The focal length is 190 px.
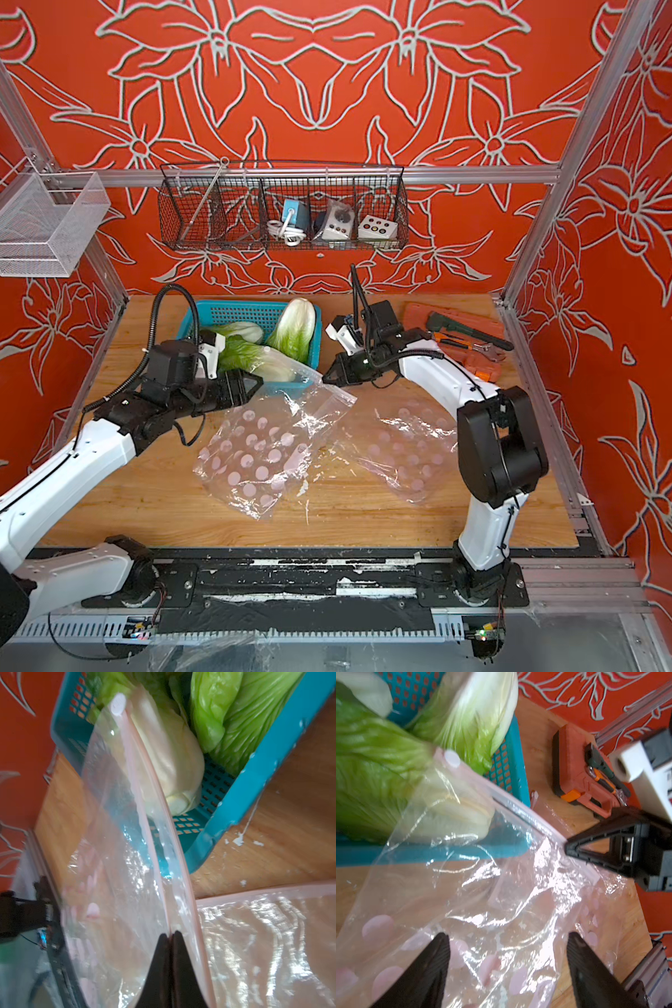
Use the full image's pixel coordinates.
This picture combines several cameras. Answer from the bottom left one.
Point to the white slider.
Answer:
(118, 703)

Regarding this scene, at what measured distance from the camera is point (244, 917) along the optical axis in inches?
7.95

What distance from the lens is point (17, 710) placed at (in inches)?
19.38

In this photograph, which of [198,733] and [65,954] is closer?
[198,733]

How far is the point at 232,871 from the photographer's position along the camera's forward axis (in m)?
0.214

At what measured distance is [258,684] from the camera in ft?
0.402

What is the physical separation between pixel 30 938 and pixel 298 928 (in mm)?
674

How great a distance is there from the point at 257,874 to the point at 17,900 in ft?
1.628

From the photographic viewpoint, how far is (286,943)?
0.177 metres

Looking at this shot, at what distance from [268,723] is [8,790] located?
700 millimetres

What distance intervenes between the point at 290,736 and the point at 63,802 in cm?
54.6

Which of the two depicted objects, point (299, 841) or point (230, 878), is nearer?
point (299, 841)

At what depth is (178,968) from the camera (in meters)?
0.073

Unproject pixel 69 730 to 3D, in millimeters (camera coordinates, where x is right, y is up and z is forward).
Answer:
(-166, 173, 318)

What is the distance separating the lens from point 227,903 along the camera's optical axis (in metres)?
0.215

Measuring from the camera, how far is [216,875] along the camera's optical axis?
0.741 feet

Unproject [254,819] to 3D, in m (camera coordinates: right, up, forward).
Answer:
(0.095, 0.022, 0.204)
